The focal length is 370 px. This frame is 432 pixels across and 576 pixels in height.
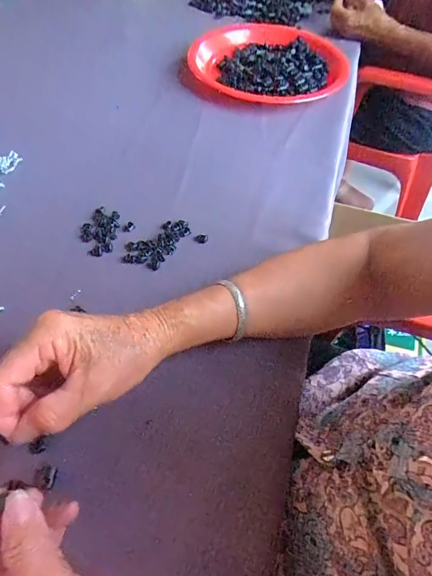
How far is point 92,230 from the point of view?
0.416 meters

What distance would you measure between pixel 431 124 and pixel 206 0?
0.539 m

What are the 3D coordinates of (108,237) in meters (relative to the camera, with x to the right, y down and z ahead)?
(-0.118, -0.056, 0.413)

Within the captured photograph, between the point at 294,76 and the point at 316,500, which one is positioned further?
the point at 294,76

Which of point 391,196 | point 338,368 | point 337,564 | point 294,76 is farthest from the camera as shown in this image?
point 391,196

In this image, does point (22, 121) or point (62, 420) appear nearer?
point (62, 420)

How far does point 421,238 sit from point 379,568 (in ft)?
0.801

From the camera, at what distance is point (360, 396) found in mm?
345

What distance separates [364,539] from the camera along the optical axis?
9.73 inches

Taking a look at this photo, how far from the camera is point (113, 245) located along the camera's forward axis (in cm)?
40.8

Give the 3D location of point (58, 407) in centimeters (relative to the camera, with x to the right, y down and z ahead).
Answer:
(-9.7, 7.3, 23.1)

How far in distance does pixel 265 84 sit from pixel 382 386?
0.483m

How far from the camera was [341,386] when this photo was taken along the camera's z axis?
379mm

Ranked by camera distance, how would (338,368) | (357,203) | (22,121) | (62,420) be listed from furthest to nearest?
(357,203), (22,121), (338,368), (62,420)

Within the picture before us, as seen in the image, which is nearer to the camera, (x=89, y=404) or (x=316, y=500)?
(x=89, y=404)

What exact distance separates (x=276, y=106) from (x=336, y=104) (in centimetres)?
8.5

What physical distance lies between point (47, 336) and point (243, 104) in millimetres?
463

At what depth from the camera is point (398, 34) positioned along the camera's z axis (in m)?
0.694

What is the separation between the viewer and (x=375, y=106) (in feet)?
2.527

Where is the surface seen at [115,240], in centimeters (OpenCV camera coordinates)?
(-11.0, -5.3, 41.1)

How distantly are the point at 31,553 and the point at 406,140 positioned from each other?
0.945 m

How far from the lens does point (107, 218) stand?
42.7 cm

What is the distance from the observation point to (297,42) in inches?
26.05
